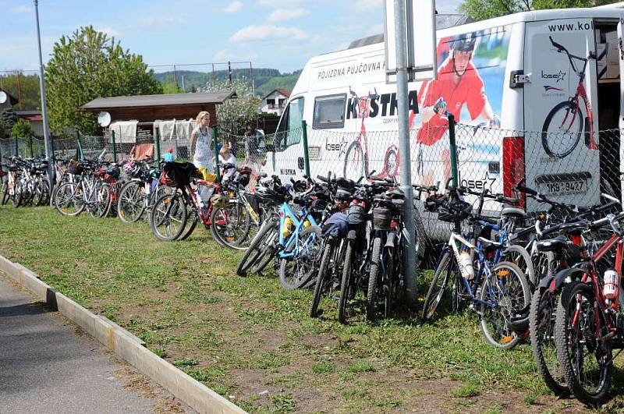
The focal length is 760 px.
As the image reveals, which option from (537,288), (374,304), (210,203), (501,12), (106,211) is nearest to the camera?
(537,288)

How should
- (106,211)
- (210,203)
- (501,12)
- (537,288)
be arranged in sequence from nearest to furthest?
(537,288) < (210,203) < (106,211) < (501,12)

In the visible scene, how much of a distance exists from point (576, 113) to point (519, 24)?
1208mm

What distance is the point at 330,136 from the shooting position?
11.2 m

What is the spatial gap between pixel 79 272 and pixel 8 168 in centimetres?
1156

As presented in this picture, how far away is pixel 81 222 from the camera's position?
1491 centimetres

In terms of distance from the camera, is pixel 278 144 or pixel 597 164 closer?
pixel 597 164

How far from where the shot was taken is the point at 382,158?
9.96 m

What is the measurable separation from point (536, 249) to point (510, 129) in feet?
8.26

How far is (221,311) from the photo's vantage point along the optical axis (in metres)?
7.43

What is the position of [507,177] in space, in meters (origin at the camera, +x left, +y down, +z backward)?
(-2.09, -0.32, -8.09)

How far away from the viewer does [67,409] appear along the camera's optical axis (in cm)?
514

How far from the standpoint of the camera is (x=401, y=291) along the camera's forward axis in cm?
718

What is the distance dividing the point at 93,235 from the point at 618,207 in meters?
9.43

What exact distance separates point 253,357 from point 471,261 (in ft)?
6.43

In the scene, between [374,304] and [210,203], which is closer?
[374,304]

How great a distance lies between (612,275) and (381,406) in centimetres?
165

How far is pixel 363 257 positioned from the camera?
701 cm

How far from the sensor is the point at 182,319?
7.15 m

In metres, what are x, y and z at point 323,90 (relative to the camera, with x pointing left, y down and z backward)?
(-0.17, -1.78, -11.52)

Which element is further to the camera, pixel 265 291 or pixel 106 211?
pixel 106 211

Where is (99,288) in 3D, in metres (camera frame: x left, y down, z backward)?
(2.43, 0.93, -8.66)

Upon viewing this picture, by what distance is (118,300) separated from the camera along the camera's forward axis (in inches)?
315
